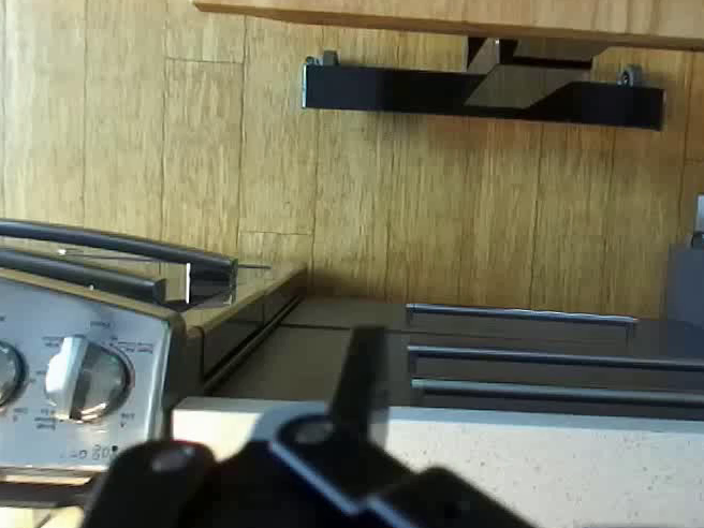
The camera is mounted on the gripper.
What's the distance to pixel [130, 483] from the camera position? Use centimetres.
approximately 10.7 centimetres
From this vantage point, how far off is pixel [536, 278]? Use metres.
approximately 1.554 metres
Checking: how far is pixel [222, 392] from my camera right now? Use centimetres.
approximately 67.4 centimetres
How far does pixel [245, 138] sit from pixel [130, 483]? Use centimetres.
approximately 147.4 centimetres
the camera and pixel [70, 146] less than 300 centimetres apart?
yes
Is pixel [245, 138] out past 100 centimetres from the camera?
yes
